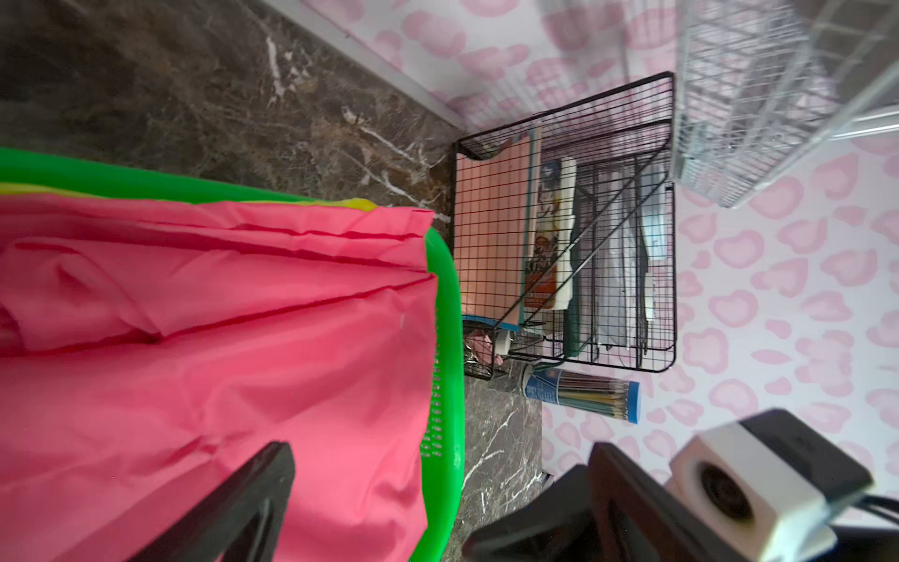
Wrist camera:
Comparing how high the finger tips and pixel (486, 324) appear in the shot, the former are lower.
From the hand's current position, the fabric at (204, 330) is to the left.
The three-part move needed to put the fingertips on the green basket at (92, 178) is 11 cm to the left, 7 cm up and 4 cm forward.
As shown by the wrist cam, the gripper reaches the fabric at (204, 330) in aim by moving up.
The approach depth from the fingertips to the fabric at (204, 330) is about 3 cm.
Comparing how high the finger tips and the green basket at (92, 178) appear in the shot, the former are lower.
